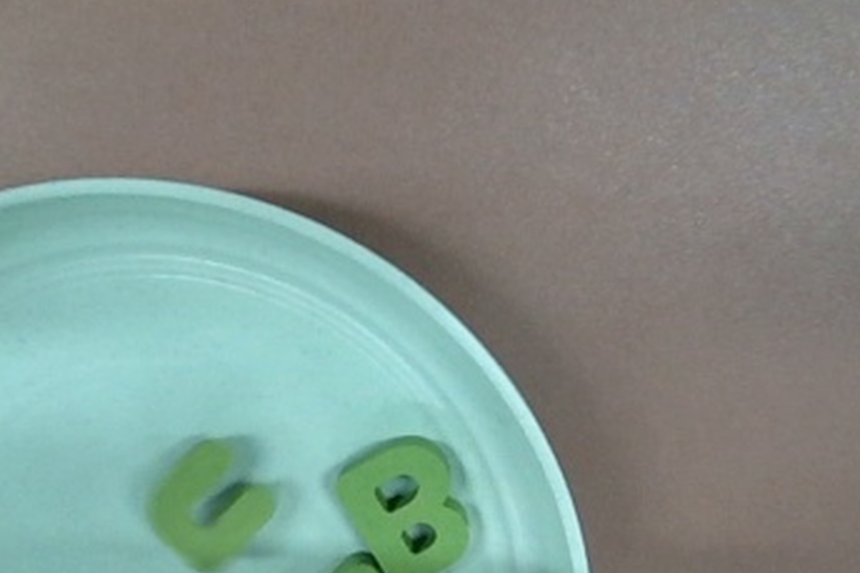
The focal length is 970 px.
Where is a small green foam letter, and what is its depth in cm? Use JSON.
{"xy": [203, 516], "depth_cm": 23.0}
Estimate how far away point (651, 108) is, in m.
0.216
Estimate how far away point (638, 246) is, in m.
0.222
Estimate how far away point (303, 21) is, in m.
0.213
